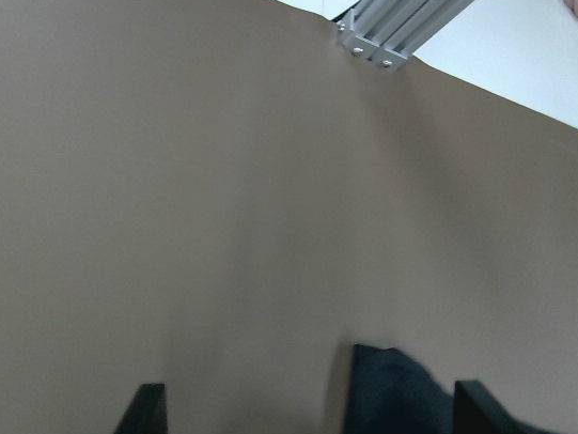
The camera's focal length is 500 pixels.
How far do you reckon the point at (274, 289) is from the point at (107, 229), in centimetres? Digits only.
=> 12.5
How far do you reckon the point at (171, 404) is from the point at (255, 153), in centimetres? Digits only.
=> 19.1
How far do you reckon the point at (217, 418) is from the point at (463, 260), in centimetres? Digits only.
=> 29.5
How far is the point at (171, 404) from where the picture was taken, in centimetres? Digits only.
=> 29.3
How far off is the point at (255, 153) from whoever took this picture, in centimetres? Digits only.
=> 38.7
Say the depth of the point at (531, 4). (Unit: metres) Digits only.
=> 0.839
